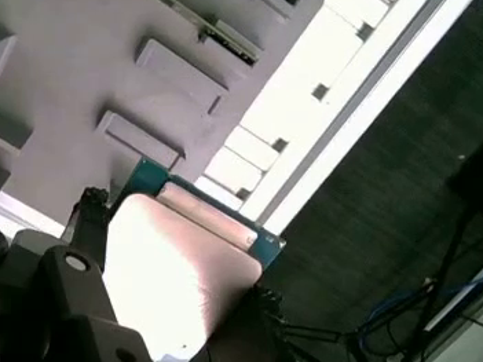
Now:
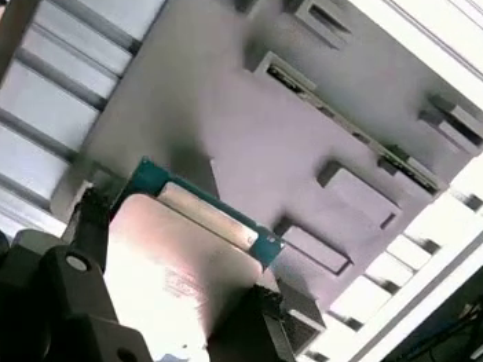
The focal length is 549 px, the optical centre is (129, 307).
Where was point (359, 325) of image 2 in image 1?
hidden
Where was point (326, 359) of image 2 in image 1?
hidden
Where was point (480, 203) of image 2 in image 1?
[325, 89]
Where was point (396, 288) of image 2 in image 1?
[248, 193]
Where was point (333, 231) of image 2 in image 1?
[162, 122]
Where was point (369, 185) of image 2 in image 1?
[190, 63]
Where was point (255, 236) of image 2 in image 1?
moved
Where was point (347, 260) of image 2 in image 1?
[178, 154]
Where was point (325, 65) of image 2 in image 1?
out of view
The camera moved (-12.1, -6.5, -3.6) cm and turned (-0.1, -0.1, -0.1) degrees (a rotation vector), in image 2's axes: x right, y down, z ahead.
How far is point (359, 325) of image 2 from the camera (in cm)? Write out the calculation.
Match in image 1: hidden, so can't triangulate
Depth ≈ 43.3 cm
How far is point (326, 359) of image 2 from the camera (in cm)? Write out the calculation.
Match in image 1: hidden, so can't triangulate
Depth ≈ 45.1 cm
